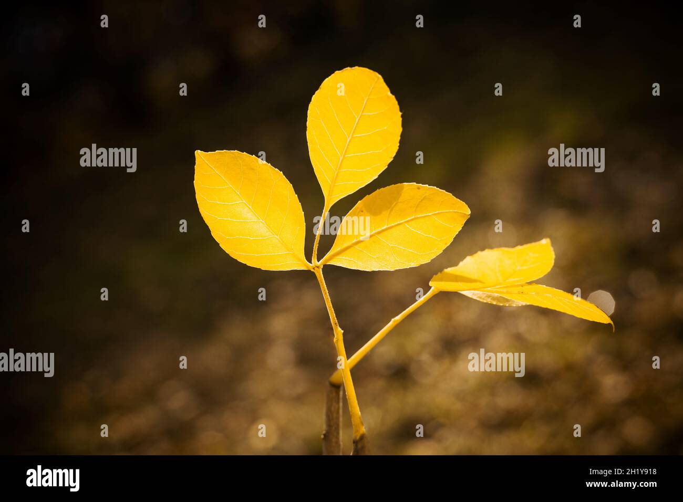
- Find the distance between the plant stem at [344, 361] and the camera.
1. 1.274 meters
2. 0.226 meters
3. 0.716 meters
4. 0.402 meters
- 2
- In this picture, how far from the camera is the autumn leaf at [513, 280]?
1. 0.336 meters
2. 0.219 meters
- 2
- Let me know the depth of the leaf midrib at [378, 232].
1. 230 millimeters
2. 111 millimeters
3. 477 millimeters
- 1
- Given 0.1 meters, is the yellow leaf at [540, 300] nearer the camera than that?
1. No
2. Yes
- 1
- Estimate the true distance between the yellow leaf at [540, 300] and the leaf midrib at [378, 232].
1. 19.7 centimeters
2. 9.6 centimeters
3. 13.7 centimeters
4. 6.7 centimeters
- 4
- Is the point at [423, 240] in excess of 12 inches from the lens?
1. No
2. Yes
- 1
